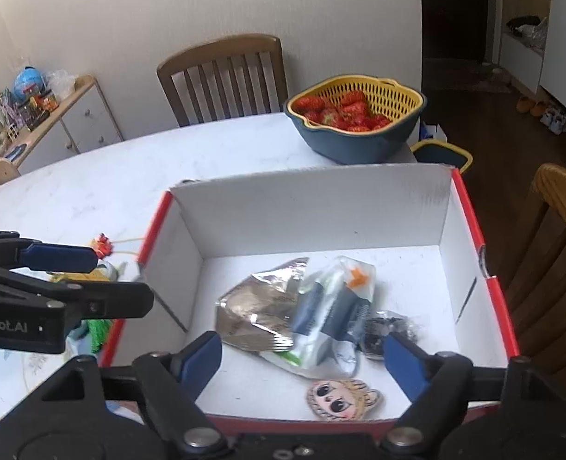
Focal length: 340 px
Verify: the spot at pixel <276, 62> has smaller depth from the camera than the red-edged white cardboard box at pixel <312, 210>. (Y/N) N.
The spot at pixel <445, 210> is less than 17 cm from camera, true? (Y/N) N.
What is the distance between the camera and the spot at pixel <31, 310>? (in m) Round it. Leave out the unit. 0.10
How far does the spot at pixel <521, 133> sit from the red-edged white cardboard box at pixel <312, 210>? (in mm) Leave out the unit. 2112
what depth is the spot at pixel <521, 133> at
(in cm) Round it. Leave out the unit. 174
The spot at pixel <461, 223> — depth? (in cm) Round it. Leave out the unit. 27
